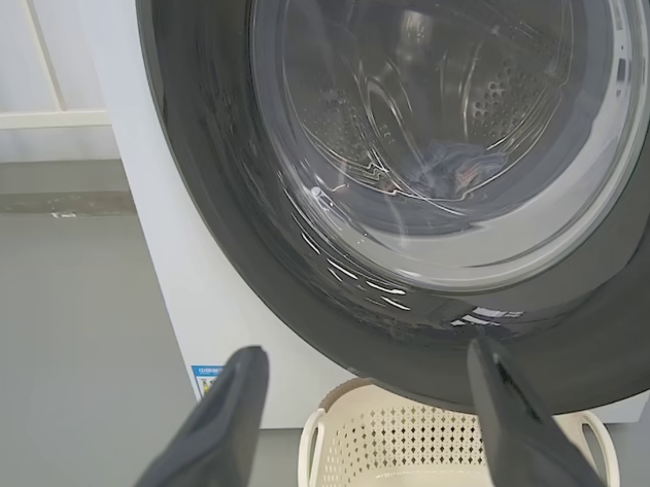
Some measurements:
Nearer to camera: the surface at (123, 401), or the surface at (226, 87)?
surface at (226, 87)
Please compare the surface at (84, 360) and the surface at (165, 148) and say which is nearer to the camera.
surface at (165, 148)
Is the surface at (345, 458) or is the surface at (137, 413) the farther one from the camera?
surface at (137, 413)
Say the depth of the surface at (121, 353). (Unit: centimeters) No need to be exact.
81
